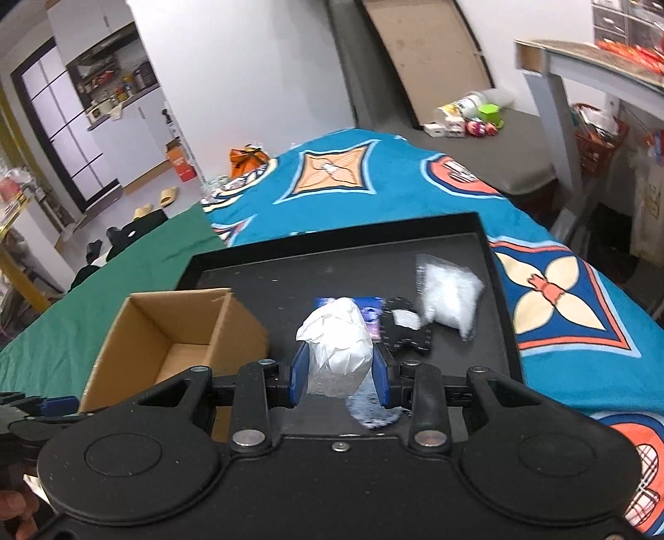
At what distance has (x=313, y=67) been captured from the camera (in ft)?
4.077

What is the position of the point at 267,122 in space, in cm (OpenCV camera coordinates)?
(-34.3, -71.9, 132.2)

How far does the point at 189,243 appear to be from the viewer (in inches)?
19.19

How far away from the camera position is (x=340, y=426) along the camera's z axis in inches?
9.14

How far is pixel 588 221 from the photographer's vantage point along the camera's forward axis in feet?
1.665

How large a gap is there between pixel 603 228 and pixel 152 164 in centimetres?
269.1

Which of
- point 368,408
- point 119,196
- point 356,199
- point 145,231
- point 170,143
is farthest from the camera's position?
point 119,196

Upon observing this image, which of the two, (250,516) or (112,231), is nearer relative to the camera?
(250,516)

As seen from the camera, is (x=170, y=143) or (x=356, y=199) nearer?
(x=356, y=199)

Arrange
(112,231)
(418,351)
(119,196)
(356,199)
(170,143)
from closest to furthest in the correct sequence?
(418,351)
(356,199)
(112,231)
(170,143)
(119,196)

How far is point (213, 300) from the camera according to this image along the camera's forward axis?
25.0 centimetres

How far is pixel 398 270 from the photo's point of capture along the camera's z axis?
1.057 feet

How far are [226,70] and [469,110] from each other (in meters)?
1.075

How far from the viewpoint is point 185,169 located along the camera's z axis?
171.7cm

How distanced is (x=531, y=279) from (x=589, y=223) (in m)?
0.435

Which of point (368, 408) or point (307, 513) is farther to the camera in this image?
point (368, 408)

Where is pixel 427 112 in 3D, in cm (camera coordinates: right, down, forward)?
(19.9, -36.8, 61.8)

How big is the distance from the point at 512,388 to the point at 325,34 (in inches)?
62.79

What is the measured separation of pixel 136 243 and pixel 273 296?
1.372ft

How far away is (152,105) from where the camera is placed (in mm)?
1741

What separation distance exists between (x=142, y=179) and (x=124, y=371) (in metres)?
2.430

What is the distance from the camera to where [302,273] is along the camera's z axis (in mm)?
356

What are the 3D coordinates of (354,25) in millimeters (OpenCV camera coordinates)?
(32, -559, 530)
